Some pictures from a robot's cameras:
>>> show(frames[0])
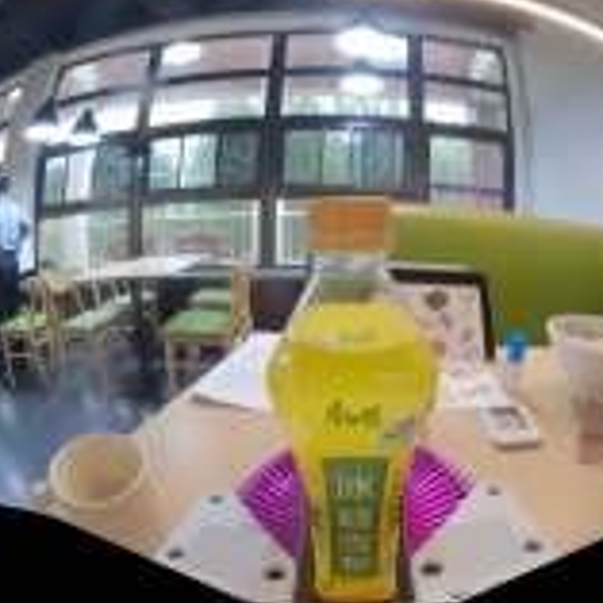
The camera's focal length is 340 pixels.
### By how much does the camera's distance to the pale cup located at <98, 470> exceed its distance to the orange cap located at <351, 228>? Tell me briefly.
Close to 0.4 feet.

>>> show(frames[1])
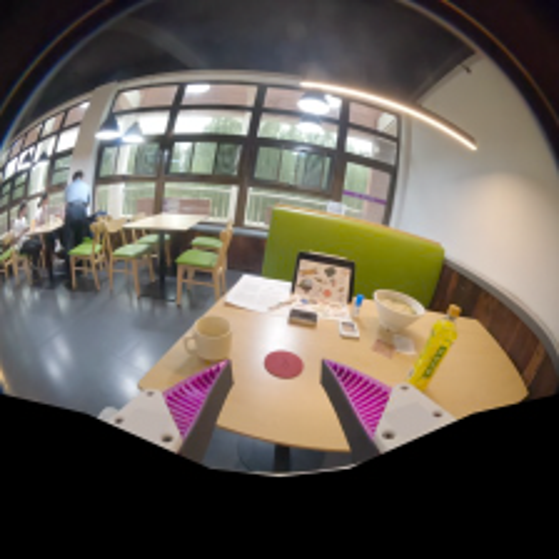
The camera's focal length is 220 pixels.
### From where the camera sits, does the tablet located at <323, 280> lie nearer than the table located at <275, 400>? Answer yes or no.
No

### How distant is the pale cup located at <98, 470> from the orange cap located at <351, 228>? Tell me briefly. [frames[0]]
Approximately 0.9 feet.

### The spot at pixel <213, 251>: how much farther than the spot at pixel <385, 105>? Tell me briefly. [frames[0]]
1.7 feet more distance.

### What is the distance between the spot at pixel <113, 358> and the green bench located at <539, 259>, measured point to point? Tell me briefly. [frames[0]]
approx 9.6 feet

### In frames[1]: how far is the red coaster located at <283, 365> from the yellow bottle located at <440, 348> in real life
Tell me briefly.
~1.2 feet

